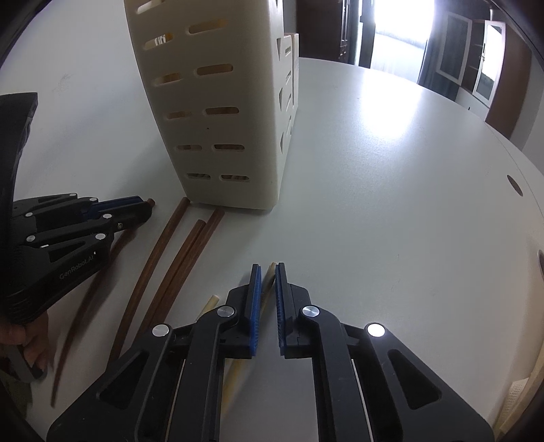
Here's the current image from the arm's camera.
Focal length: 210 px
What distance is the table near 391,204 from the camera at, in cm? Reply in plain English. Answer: Seen from the camera, the table near 391,204 lies at a depth of 17.1 cm.
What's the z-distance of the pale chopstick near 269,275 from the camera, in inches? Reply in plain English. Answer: The pale chopstick near 269,275 appears at a camera distance of 5.3 in.
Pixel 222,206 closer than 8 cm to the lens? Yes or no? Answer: No
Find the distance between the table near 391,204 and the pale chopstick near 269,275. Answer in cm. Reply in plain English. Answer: As the crow flies, the table near 391,204 to the pale chopstick near 269,275 is 13.0 cm.
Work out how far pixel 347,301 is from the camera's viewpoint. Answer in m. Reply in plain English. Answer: Pixel 347,301 lies at roughly 0.124 m from the camera.
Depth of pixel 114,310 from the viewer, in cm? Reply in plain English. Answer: The distance from the camera to pixel 114,310 is 11.6 cm.
